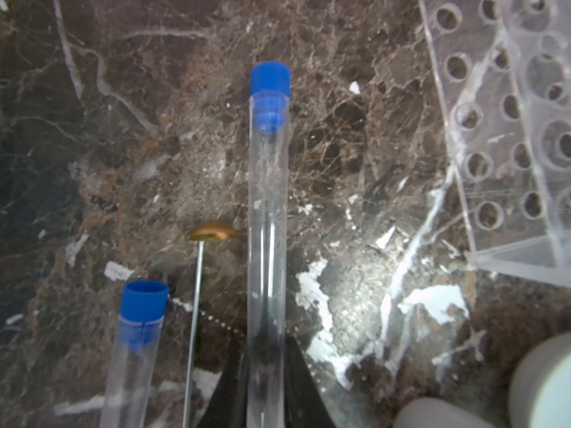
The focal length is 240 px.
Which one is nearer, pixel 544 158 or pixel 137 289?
pixel 137 289

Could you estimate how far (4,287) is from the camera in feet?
0.288

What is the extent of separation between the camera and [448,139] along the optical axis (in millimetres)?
108

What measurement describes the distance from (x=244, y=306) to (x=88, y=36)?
0.406 ft

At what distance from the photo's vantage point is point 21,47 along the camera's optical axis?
0.295 feet

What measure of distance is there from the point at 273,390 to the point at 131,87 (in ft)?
0.409

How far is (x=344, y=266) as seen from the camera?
4.03 inches

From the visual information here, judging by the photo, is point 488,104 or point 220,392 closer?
point 220,392

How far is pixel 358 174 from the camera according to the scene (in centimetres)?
10.4

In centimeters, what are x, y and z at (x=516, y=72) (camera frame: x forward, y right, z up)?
(11.1, 9.7, 5.6)

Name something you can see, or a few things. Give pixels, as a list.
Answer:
- clear cylindrical tube [268, 186]

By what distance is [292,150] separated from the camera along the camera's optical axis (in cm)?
10.1

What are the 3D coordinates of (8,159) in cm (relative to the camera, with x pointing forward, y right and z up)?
(8.9, -11.4, 2.1)

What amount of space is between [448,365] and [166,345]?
4.60 inches

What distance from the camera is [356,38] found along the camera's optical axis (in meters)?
0.104

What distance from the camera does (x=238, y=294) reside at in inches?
3.84

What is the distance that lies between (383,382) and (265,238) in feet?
0.249
